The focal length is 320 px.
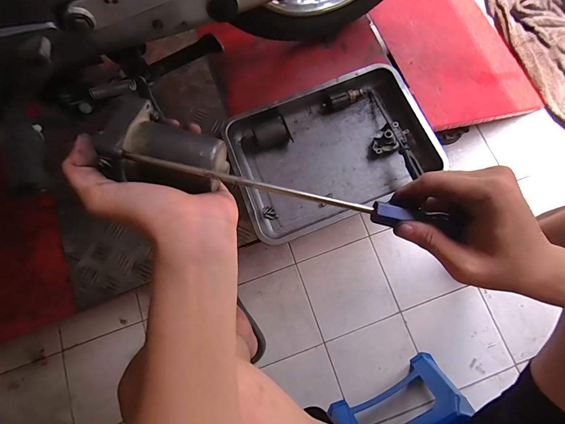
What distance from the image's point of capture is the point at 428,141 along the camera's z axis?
60.5 cm

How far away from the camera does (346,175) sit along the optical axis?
2.122 feet

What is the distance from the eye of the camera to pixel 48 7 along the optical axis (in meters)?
0.385

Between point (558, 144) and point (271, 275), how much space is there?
86.5cm

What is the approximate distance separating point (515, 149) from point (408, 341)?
0.586 metres

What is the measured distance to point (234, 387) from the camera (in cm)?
24.5

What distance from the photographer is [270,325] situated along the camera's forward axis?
2.532 ft

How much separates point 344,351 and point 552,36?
104.6cm

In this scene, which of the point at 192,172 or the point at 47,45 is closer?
the point at 192,172

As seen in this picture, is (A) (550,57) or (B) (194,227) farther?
(A) (550,57)

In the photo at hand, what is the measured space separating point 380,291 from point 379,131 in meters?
0.392

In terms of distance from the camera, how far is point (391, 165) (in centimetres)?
63.8

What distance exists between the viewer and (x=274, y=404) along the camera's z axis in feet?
0.985

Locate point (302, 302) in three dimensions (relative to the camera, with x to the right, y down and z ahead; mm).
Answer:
(51, 222, 780)

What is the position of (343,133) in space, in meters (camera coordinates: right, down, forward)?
(0.133, -0.170, 0.679)

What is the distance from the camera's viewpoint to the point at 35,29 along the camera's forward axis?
1.274 ft

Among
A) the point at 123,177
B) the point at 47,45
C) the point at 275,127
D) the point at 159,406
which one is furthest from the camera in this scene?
the point at 275,127

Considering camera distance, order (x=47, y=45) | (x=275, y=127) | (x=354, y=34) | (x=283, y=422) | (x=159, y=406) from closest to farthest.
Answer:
(x=159, y=406) < (x=283, y=422) < (x=47, y=45) < (x=275, y=127) < (x=354, y=34)

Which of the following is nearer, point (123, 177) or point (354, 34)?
point (123, 177)

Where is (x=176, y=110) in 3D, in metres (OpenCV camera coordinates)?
(-0.238, -0.229, 0.744)

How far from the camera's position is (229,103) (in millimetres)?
732

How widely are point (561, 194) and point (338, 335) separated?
70.3cm

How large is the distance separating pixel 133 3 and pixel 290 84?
1.197 feet
